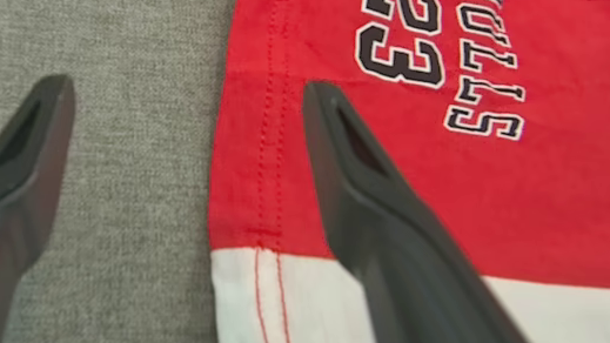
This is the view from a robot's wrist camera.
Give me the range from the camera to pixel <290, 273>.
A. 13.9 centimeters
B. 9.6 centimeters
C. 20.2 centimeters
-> A
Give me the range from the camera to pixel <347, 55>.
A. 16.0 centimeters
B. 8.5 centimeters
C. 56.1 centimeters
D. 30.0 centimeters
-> A
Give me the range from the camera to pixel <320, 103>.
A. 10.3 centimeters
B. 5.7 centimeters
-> A
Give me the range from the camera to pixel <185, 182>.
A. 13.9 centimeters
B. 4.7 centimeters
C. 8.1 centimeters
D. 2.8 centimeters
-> A
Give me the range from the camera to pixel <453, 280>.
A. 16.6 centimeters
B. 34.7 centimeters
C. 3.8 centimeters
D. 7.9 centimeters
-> D
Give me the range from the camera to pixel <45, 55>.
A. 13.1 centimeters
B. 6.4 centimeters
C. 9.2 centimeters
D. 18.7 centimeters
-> A
